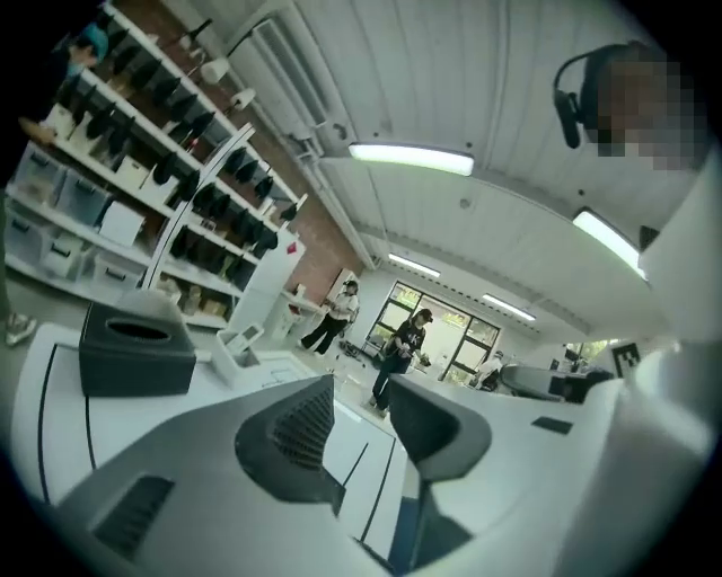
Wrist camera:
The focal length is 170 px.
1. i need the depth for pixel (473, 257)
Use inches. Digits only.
112.8
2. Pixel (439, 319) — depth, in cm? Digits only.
475.1
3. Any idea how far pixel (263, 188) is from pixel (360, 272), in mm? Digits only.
4452
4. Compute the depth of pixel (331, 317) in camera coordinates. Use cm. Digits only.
317.9
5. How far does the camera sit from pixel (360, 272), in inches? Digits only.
228.7
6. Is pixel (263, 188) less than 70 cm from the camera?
nope
